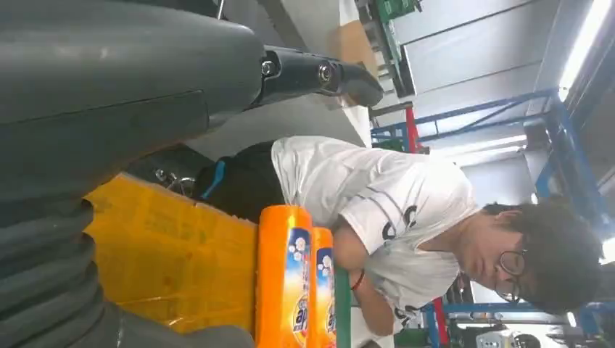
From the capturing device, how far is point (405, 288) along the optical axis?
90.2 cm

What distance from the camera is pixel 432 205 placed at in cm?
72.7

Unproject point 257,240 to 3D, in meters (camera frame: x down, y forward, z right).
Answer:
(0.098, 0.474, -0.085)

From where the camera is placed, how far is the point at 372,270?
91.8 centimetres

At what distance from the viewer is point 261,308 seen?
0.40m

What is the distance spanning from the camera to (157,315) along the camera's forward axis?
29.9 centimetres

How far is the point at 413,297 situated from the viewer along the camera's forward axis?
0.91 meters

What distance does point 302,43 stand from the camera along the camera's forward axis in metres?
0.74

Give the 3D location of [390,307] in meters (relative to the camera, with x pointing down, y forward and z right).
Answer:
(0.402, 0.941, 0.237)

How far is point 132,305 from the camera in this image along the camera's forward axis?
0.908 feet

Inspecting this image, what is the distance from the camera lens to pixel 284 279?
41.2cm
